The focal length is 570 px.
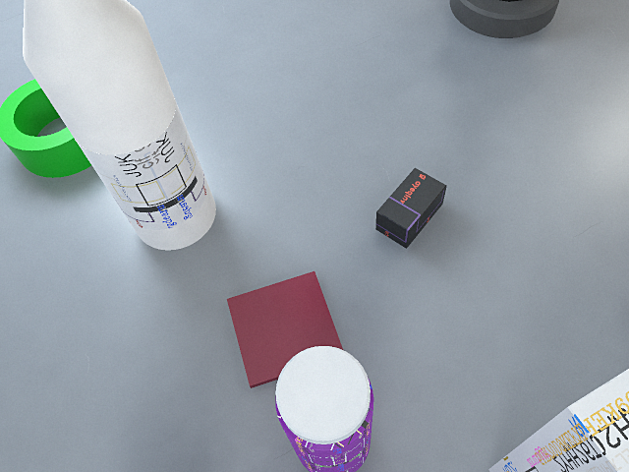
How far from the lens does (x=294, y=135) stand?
64.9 cm

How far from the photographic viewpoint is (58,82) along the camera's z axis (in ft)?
1.260

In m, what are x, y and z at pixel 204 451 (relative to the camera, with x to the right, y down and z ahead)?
(-0.092, 0.182, 0.479)

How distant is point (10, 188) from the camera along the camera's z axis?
25.11 inches

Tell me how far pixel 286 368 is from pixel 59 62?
0.250 metres

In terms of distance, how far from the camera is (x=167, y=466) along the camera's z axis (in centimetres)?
47.5

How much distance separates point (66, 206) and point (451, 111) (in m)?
0.443

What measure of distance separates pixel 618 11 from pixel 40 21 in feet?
2.224

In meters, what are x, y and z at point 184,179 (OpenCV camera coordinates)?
(-0.117, -0.051, 0.512)

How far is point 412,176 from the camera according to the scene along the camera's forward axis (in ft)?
1.859

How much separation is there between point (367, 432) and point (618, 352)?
0.267 m

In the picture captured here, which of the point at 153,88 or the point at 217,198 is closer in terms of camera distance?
the point at 153,88

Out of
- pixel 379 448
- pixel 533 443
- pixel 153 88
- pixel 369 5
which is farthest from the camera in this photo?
pixel 369 5

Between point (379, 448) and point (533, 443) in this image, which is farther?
point (379, 448)

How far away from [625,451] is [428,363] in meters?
0.239

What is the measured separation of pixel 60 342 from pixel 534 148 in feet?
1.718

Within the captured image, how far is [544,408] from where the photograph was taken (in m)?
0.478

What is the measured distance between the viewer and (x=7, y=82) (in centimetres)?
72.7

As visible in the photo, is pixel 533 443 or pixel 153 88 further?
pixel 153 88

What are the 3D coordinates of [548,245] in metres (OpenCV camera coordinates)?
(0.230, 0.009, 0.556)

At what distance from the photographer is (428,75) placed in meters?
0.683

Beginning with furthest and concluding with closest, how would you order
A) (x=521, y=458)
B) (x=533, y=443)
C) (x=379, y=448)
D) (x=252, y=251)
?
(x=252, y=251)
(x=379, y=448)
(x=521, y=458)
(x=533, y=443)

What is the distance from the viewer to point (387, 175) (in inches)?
24.08
